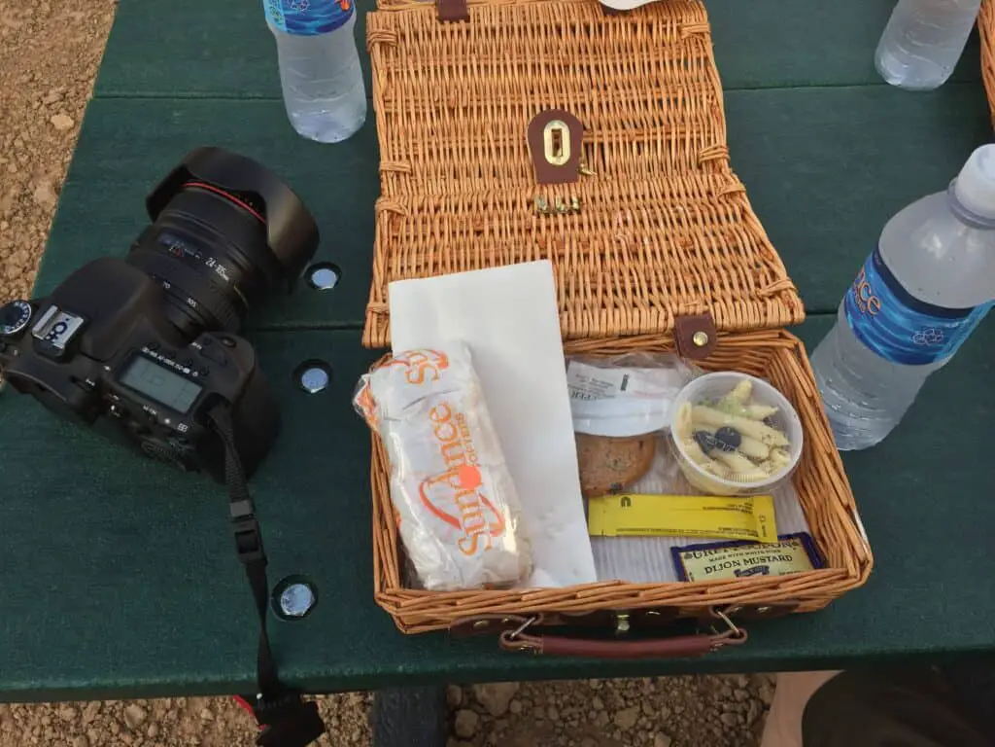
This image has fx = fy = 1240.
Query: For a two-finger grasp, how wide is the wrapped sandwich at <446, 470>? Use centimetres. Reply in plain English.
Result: The span of the wrapped sandwich at <446, 470> from edge to edge is 6.7 centimetres.
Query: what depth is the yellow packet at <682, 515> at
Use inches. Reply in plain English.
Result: The estimated depth of the yellow packet at <682, 515> from the camera is 29.4 inches.
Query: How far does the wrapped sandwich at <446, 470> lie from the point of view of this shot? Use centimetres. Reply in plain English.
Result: The z-distance from the camera to the wrapped sandwich at <446, 470> is 69.9 centimetres.
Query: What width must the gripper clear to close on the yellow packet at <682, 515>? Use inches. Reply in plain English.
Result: The yellow packet at <682, 515> is roughly 0.9 inches across.
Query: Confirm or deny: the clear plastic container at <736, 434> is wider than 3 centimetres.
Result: yes
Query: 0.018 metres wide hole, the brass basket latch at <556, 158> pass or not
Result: no
